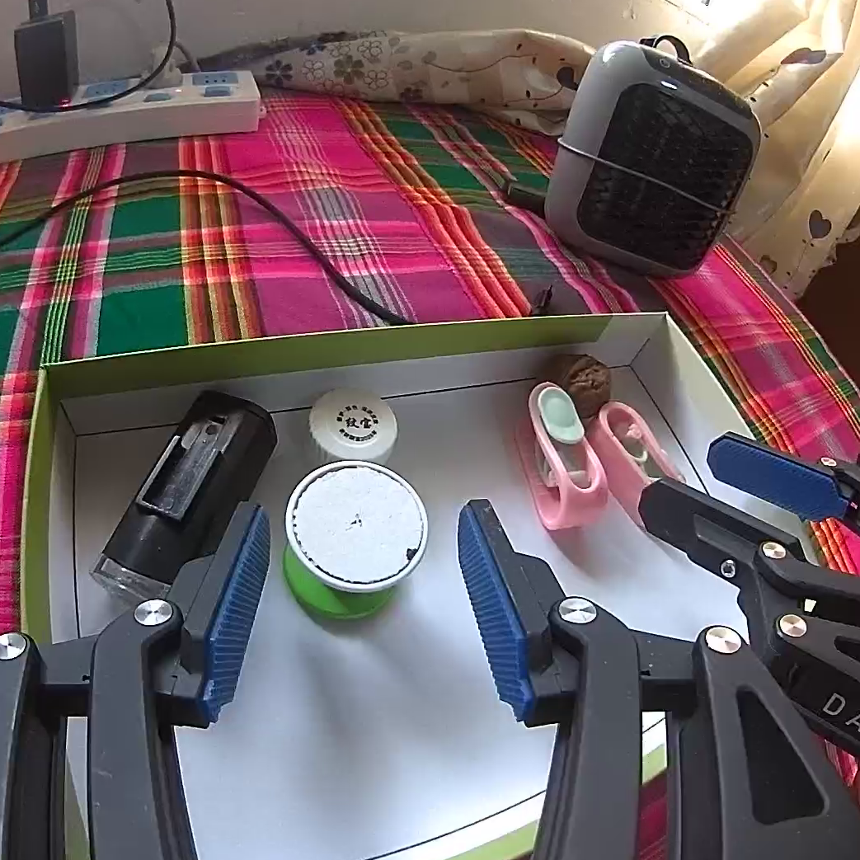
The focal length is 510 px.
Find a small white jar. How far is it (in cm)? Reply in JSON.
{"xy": [353, 425], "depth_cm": 15.1}
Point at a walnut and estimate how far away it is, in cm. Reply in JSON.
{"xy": [578, 375], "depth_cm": 17.6}
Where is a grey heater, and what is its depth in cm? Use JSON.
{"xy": [650, 154], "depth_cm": 22.3}
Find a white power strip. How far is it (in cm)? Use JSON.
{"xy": [89, 119], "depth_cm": 26.6}
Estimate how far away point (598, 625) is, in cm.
7.1
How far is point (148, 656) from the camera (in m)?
0.07
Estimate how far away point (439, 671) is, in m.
0.12
